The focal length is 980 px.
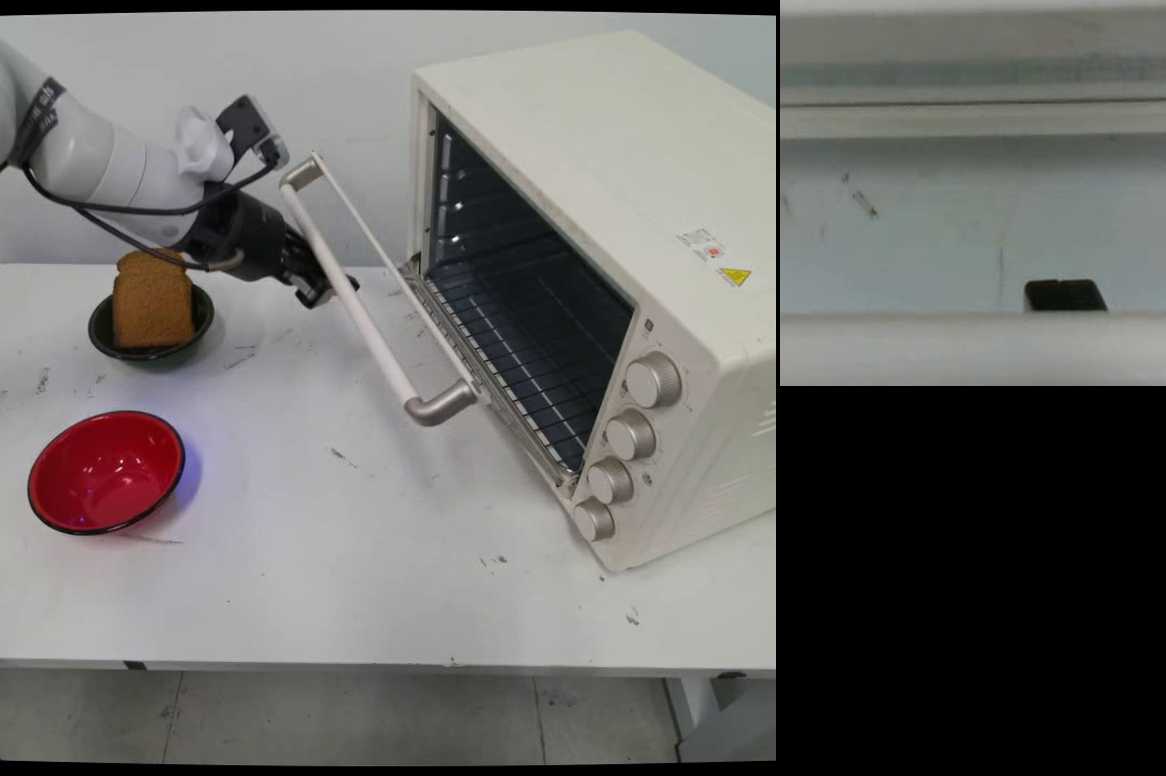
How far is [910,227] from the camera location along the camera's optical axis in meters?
0.40

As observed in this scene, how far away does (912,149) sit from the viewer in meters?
0.41

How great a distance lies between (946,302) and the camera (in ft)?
1.25

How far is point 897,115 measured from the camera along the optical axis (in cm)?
37.2

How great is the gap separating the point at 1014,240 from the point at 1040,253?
0.038ft

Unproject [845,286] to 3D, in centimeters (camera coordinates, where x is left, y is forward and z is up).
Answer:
(5.0, 38.6, -3.7)

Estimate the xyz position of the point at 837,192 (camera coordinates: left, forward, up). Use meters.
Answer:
(0.056, 0.406, 0.000)

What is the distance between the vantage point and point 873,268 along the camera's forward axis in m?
0.39

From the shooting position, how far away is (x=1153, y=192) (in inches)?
15.95

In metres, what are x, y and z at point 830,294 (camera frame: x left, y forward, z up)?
(0.056, 0.384, -0.040)

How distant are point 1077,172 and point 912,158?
0.07 metres

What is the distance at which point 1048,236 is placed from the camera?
0.40 m

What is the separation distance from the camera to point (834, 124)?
0.37 meters

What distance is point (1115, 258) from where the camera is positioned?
0.39 m
